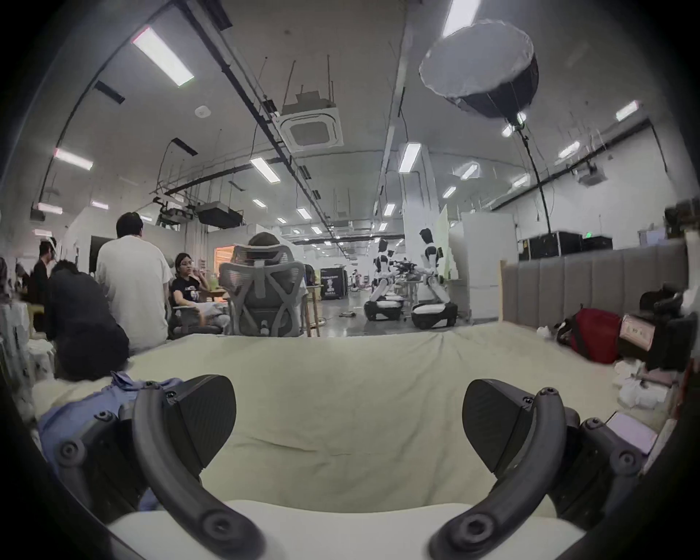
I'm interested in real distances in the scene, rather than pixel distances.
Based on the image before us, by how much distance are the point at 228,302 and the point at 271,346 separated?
1.666 feet

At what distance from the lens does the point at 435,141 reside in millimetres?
5021

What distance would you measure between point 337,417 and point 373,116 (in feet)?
18.514

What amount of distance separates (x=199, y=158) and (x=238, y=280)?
6.570 meters

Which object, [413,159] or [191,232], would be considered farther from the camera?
[191,232]

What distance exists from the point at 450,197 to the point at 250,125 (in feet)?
21.335

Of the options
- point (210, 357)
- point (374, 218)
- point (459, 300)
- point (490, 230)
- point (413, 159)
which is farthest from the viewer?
point (374, 218)

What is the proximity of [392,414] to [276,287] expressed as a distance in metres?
0.970

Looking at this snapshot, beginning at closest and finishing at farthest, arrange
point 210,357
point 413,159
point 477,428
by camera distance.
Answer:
point 477,428, point 210,357, point 413,159

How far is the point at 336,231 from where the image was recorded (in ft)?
26.143

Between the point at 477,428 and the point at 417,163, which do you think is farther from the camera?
the point at 417,163

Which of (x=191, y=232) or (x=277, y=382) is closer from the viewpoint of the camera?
(x=277, y=382)

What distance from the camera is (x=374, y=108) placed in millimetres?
3711

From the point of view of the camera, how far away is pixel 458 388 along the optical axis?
1.469ft

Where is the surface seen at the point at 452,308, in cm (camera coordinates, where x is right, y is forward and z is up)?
(150.9, 281.9, -41.2)

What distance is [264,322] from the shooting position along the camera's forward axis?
1.218m

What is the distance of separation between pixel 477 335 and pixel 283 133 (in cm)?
368.8

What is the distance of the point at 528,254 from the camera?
337.5cm

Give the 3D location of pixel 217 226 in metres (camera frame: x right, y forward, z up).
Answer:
(-4.684, 6.225, 1.928)

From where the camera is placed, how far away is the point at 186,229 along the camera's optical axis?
573.2cm

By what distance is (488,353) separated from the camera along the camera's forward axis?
0.628 m

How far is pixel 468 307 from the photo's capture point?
295.2cm

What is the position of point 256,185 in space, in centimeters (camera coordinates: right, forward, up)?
(-326.5, 629.1, 334.2)
